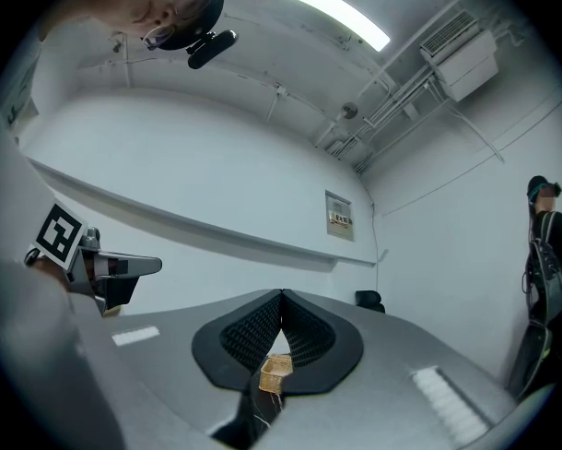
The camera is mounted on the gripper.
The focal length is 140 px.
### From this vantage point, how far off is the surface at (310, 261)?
127.6 centimeters

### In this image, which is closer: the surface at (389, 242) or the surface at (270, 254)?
The surface at (270, 254)

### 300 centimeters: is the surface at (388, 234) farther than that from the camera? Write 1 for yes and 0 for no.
0

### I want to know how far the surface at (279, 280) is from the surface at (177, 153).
135.3 centimeters

